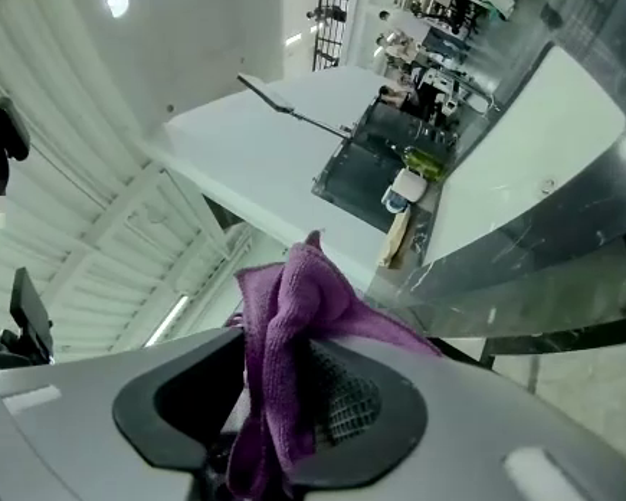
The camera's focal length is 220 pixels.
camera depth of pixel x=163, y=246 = 254.6 centimetres
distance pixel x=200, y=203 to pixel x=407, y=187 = 246.2 centimetres
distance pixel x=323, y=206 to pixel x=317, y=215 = 6.8 centimetres
